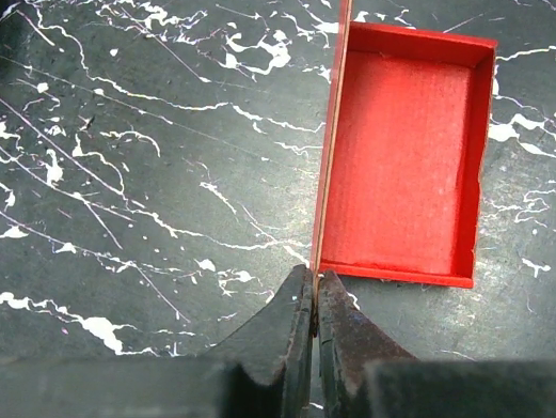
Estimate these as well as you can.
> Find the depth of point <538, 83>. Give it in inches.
Roughly 10.3 in.
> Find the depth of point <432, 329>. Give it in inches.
Roughly 9.6 in.
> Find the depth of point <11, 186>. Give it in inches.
Roughly 11.4 in.
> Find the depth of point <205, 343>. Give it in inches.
Roughly 10.1 in.
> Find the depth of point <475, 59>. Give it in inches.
Roughly 9.8 in.
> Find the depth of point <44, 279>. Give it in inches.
Roughly 10.9 in.
